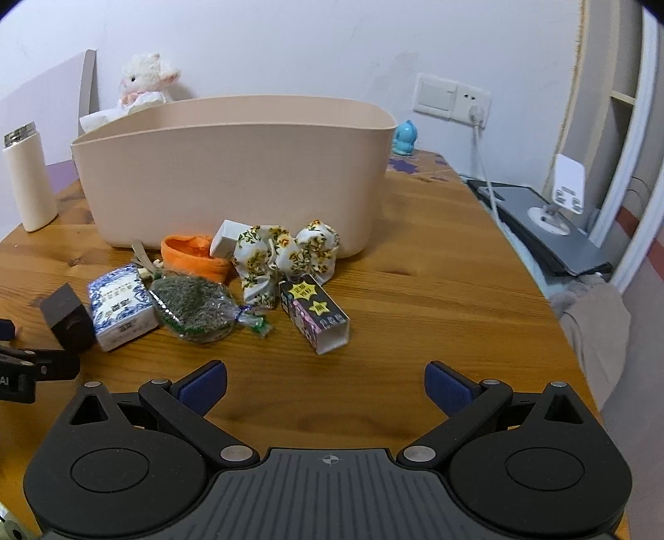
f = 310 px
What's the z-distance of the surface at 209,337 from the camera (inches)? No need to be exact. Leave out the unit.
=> 7
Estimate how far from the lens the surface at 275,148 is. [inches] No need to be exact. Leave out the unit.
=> 7
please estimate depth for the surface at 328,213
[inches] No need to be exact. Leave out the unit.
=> 9
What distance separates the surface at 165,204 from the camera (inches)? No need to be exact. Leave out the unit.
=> 8
